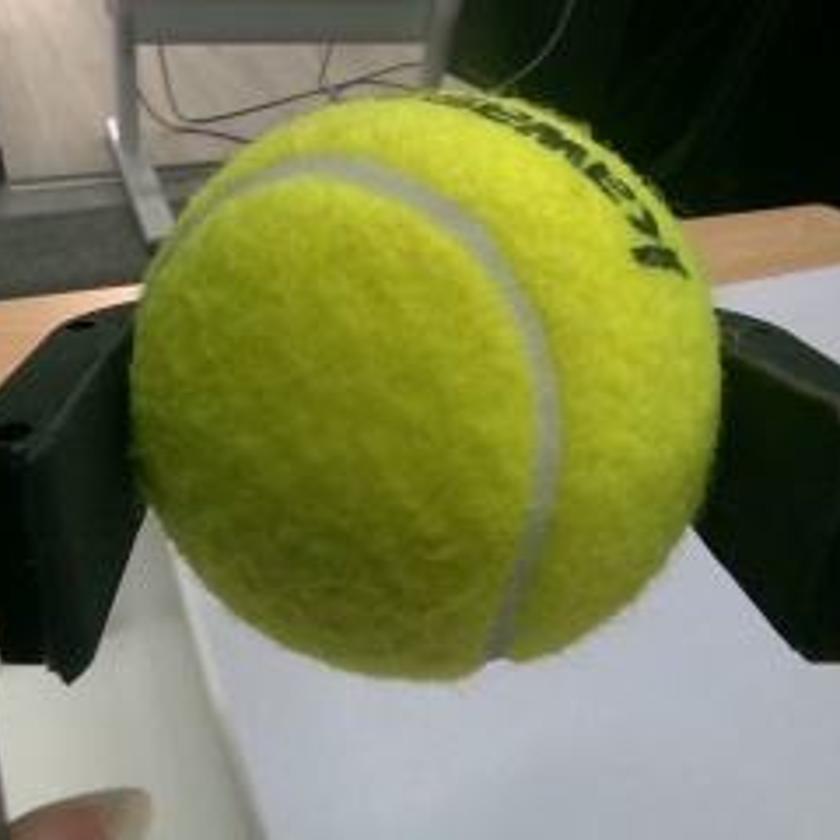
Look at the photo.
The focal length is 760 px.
I'm about to grab the tennis ball at pixel [428, 372]. How wide is it? Roughly is fine. Say it as you would aloud. seven centimetres
Checking: how far is the tennis ball at pixel [428, 372] from my camera right now? Roughly is fine. Say it as you would aloud. seven centimetres
